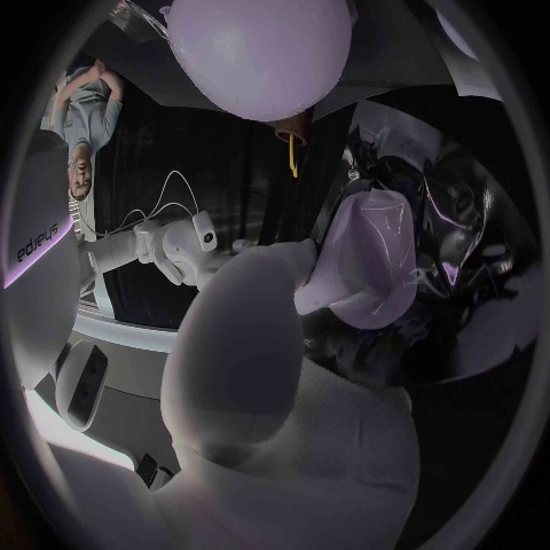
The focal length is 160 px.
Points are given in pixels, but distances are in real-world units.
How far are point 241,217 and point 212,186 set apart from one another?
28.7 cm

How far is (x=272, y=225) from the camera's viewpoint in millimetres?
1232

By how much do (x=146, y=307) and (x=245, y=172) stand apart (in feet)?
4.38

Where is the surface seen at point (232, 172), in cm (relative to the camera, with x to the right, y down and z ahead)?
(-31.4, -58.7, 98.6)

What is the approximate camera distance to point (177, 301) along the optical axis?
48.59 inches

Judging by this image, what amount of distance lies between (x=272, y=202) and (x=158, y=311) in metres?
1.31

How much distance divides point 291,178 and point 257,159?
26.5 centimetres

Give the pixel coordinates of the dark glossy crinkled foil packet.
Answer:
(464, 258)

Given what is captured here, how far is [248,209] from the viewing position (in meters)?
1.13

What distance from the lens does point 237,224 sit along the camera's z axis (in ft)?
3.83

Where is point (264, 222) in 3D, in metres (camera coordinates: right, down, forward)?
(-0.098, -0.339, 1.211)

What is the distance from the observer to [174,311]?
127.4 cm

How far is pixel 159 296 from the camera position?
1165 mm

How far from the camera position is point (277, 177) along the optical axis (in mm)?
1053

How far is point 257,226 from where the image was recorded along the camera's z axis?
1.21 m
